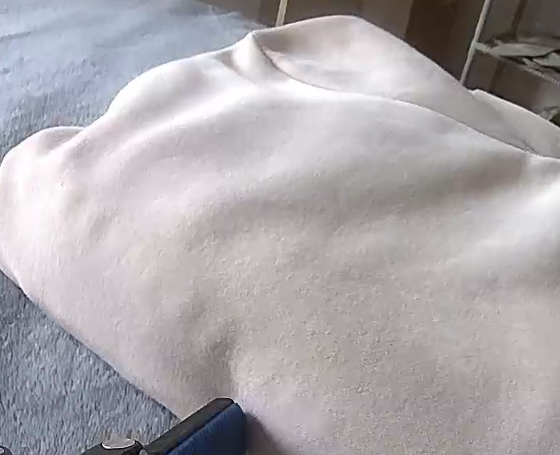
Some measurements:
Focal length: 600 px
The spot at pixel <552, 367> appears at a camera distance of 0.14 metres.
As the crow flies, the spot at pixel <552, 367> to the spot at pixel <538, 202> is 0.09 metres.
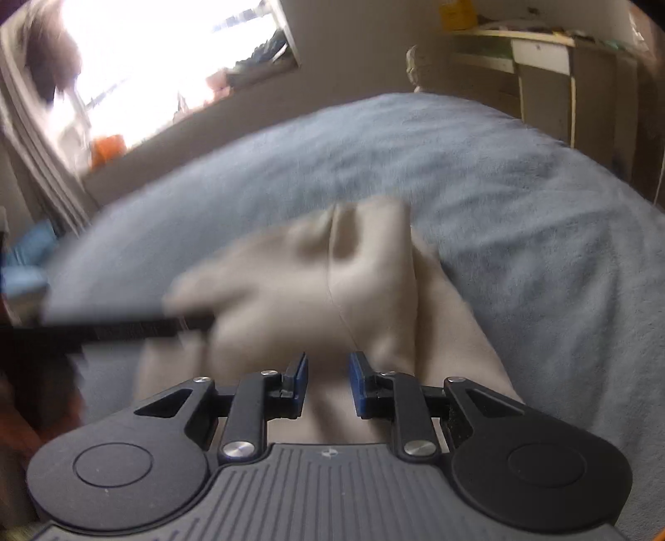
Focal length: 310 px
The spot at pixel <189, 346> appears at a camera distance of 0.19 metres.
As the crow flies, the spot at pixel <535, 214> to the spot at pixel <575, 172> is 0.15 metres.
